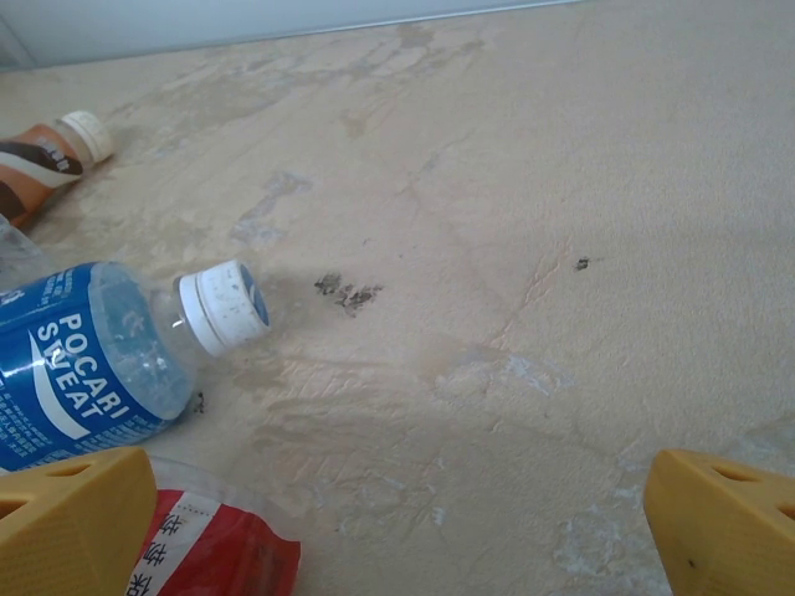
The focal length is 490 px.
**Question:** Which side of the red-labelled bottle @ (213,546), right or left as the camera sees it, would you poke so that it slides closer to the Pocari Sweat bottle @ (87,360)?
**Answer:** right

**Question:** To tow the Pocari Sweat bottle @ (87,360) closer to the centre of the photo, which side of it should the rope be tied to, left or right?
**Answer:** right

